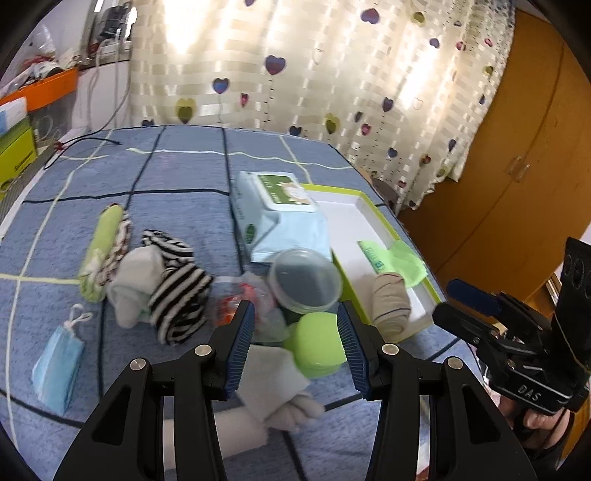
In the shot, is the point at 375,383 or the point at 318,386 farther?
the point at 318,386

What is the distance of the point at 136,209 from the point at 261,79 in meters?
0.528

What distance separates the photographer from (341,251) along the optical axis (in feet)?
1.102

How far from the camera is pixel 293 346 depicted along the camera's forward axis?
0.168 metres

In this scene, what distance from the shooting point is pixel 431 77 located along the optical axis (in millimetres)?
555

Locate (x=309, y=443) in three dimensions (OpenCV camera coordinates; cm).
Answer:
(1.4, 17.7, 14.9)

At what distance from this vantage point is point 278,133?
600 mm

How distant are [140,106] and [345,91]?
60.9 centimetres

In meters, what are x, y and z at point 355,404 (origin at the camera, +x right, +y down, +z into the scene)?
(0.063, 0.160, 0.186)

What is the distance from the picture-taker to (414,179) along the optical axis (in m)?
0.928

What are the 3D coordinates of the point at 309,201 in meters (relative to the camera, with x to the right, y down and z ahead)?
(0.019, -0.056, 0.270)

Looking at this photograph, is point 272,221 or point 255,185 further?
point 255,185

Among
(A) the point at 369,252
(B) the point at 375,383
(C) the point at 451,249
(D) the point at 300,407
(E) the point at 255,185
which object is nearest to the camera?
(B) the point at 375,383

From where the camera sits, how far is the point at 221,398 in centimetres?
6.4

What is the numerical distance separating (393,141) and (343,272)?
2.754ft

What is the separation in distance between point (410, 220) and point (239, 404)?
3.839ft

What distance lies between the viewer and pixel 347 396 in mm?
192

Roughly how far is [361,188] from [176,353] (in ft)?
1.570

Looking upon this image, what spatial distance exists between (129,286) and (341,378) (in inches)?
8.78

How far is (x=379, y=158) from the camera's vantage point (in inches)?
35.69

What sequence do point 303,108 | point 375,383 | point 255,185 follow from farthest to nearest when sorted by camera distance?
point 303,108 > point 255,185 > point 375,383

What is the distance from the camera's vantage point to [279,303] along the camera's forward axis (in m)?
0.197

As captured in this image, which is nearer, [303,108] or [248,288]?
[248,288]
